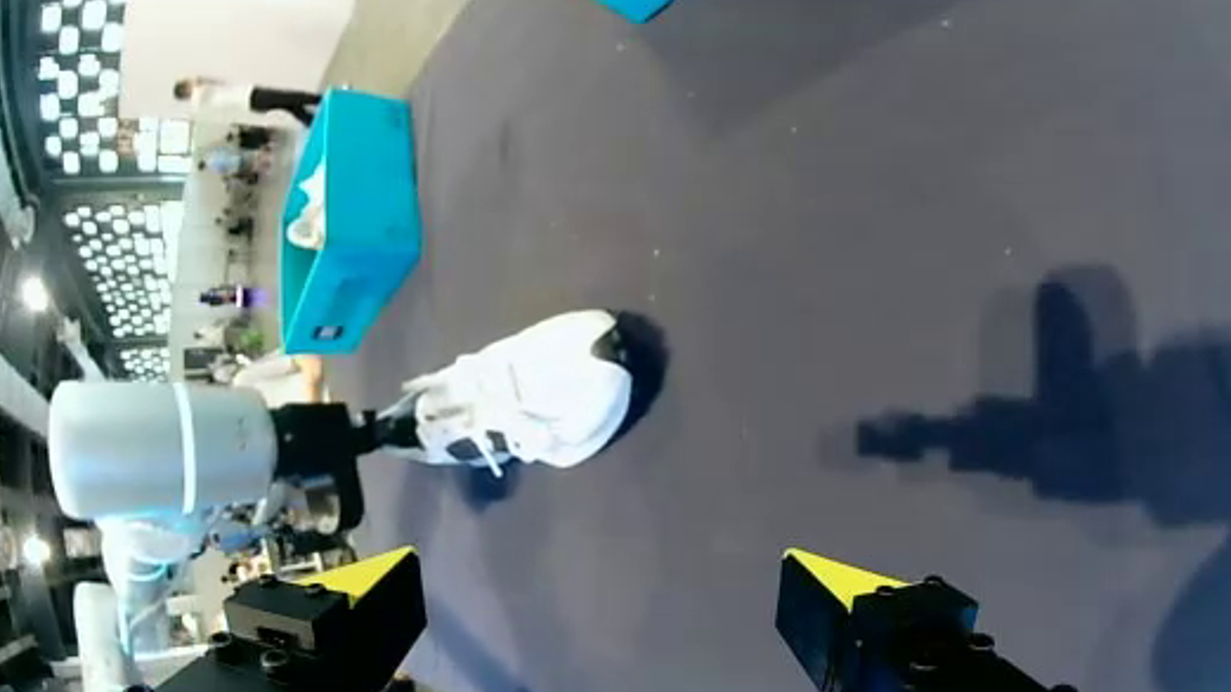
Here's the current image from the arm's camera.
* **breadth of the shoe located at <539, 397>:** 4 inches
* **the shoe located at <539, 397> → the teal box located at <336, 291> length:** 18 inches
